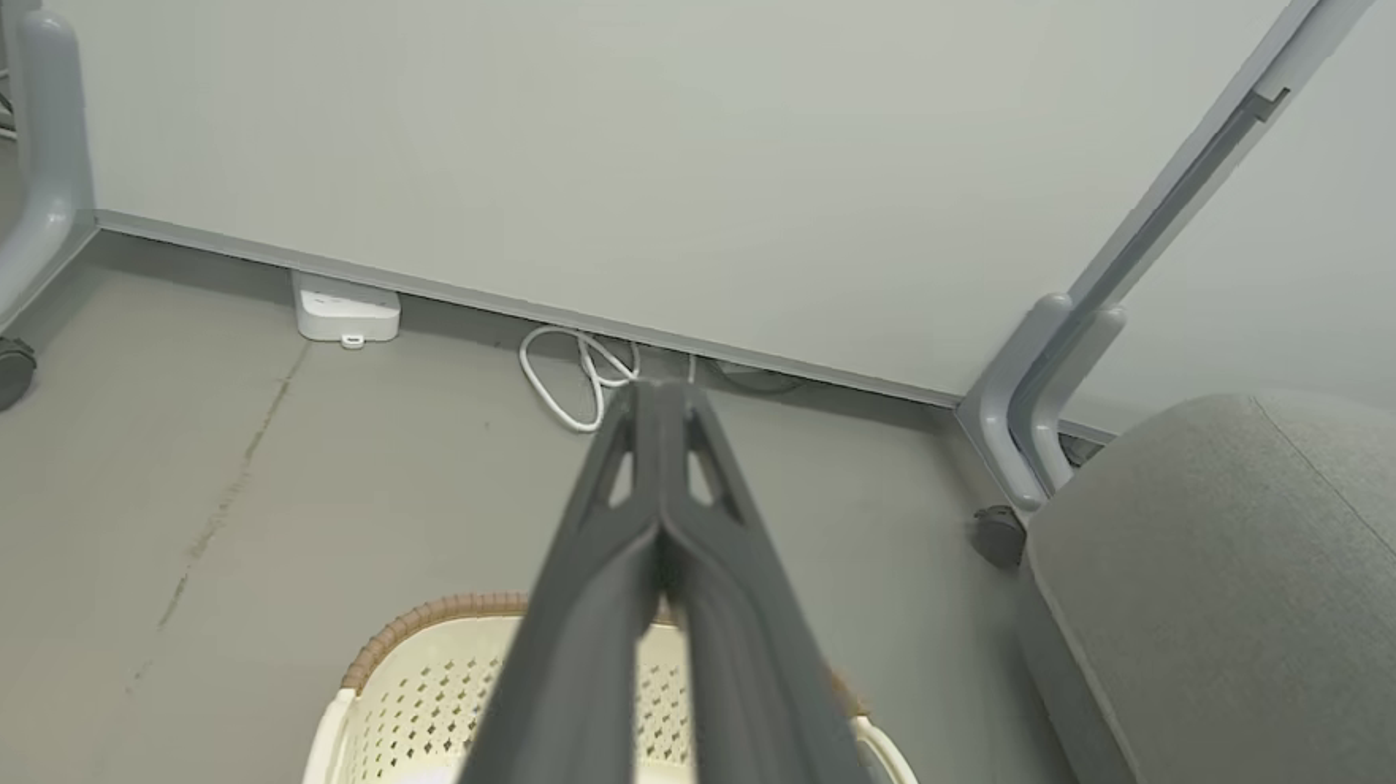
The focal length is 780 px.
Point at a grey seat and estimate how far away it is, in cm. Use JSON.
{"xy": [1380, 751], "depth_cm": 39.9}
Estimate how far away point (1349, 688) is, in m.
0.42
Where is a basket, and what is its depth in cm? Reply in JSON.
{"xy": [401, 716], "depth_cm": 44.2}
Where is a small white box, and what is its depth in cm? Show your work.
Pixel: (344, 312)
Edges: (295, 303), (398, 326)
Span in the image = sqrt((398 - 295)**2 + (326 - 303)**2) = 106 px
Physical span ~ 9.7 cm
Distance = focal length * physical span / span in the image = 780 * 9.7 / 106 = 71.4 cm
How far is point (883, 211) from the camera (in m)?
0.75
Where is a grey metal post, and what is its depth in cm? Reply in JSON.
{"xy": [1070, 328], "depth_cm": 89.1}
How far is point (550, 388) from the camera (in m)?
0.81
